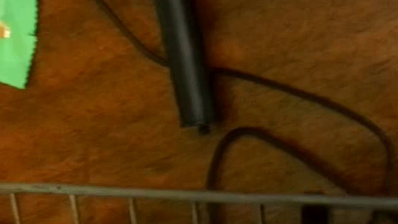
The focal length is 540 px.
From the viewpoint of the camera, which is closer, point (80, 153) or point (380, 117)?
point (380, 117)

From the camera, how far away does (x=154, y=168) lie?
27.3 centimetres

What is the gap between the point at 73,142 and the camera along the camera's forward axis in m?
0.289

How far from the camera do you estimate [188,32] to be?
0.242 meters

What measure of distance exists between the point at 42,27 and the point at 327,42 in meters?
0.143

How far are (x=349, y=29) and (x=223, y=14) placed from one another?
58 millimetres

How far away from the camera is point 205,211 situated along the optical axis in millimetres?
264

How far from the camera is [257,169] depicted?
9.98 inches

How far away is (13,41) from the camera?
29.4 centimetres

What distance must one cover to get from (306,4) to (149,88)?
8.5 centimetres

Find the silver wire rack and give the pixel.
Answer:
[255,199]

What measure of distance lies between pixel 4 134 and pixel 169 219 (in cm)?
10.0

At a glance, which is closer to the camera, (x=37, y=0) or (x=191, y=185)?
(x=191, y=185)

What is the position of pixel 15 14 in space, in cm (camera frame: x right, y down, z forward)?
(-8.8, -4.7, 29.3)

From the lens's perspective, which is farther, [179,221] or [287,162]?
[179,221]

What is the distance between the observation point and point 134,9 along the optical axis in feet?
0.896

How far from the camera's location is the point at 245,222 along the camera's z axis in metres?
0.257

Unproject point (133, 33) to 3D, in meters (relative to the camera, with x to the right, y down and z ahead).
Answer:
(-0.030, -0.037, 0.274)
